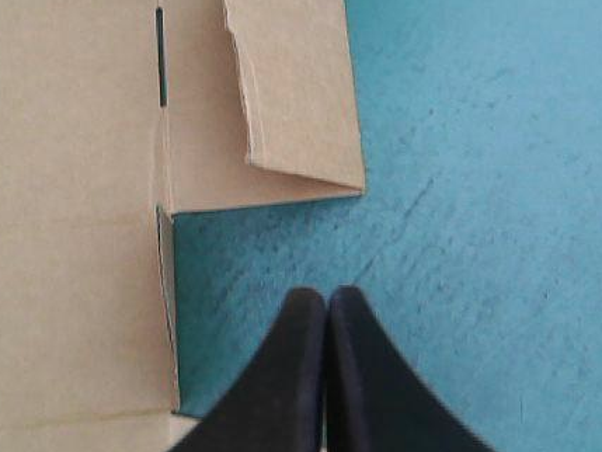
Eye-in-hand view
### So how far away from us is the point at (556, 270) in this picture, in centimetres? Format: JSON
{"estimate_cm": 35.2}

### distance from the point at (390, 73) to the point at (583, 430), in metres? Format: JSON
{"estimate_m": 0.200}

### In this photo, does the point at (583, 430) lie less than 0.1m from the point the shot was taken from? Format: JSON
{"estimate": false}

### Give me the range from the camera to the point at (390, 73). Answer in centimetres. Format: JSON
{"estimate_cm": 37.0}

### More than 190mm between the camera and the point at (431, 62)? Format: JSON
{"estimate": true}

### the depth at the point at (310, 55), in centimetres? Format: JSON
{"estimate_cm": 33.2}

